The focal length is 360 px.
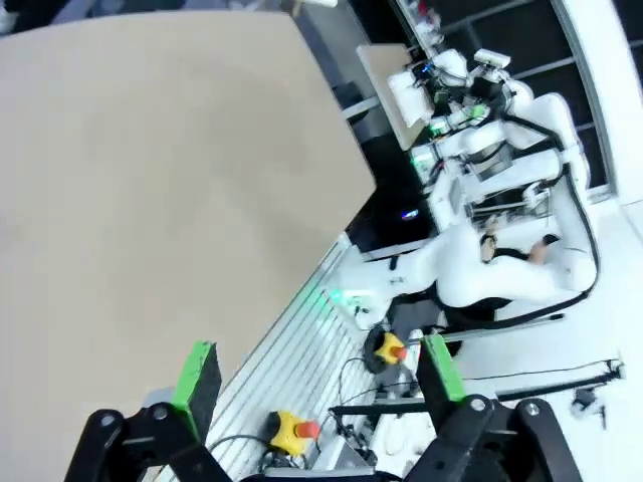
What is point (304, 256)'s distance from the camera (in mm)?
730

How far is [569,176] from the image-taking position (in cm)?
66.1

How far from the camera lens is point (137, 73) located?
473 millimetres

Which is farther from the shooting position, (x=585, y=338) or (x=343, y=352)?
(x=585, y=338)

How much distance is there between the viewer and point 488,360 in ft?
8.426

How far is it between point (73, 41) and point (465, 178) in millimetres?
3170

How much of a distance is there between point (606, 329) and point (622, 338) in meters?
0.179

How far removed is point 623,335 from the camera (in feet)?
6.232

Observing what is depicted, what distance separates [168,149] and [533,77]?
407.9 centimetres

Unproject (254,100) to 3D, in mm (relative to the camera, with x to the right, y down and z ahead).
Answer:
(-135, -299, 701)

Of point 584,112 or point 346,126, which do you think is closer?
point 346,126

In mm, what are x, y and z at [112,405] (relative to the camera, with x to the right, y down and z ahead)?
(-244, 185, 351)

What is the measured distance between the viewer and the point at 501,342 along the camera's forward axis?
105.16 inches

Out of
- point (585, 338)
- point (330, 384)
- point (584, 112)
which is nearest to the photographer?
point (330, 384)

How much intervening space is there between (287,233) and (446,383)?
576mm

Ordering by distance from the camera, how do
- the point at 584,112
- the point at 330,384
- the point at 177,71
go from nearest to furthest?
the point at 177,71, the point at 330,384, the point at 584,112

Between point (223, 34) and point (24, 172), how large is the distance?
0.517 m

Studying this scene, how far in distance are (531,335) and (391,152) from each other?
1.867 meters

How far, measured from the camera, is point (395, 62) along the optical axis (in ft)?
6.984

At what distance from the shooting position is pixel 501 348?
2.612 metres

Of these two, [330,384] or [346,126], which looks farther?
[346,126]

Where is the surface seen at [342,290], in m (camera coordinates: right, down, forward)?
(0.062, 0.125, 1.038)

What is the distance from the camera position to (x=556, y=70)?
9.878ft
